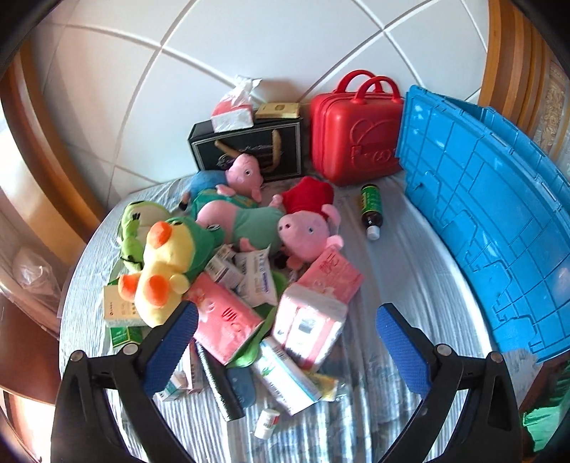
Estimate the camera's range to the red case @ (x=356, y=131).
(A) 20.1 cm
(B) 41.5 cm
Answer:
B
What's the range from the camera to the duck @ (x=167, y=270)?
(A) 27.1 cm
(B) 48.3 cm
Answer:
A
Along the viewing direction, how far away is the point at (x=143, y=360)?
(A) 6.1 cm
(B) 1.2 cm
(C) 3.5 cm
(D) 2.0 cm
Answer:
A
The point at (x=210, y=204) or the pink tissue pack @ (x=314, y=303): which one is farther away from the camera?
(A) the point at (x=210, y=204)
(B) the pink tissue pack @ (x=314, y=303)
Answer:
A
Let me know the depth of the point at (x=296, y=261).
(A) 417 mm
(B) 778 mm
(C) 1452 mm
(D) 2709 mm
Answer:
A
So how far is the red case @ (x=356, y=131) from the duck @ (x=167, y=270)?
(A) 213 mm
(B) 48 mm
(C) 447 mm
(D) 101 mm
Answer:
C
